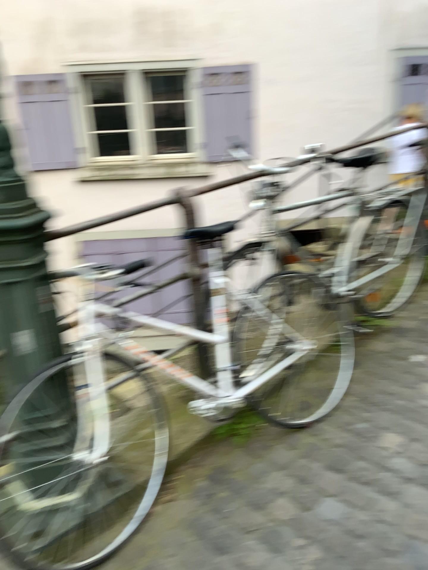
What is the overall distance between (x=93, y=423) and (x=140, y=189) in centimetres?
84

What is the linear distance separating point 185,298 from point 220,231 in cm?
32

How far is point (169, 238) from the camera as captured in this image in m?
1.60

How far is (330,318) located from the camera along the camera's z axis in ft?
9.22

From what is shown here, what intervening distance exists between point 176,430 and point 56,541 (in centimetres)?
61

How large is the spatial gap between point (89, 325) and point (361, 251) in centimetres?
172

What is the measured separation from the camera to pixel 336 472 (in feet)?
5.87

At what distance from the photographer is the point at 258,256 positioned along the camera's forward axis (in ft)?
7.13

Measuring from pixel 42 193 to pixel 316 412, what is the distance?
144cm

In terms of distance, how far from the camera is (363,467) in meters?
1.80

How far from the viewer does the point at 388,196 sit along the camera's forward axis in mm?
2719

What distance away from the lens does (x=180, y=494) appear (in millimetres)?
1745

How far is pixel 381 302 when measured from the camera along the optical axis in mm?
2963

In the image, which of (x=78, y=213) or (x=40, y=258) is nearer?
(x=40, y=258)

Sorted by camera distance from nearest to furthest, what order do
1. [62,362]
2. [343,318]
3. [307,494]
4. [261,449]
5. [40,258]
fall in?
1. [40,258]
2. [62,362]
3. [307,494]
4. [261,449]
5. [343,318]

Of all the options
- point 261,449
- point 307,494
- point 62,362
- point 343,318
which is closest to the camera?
point 62,362

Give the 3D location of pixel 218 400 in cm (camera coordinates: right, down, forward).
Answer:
(1, 45, 180)

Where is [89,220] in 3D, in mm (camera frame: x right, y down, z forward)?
(-416, -208, 1565)

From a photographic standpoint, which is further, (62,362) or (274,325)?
(274,325)

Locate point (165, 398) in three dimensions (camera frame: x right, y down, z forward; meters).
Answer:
(-0.23, 0.53, 2.18)

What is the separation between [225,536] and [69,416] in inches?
25.8

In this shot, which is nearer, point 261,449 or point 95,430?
point 95,430

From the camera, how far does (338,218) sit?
2.52m
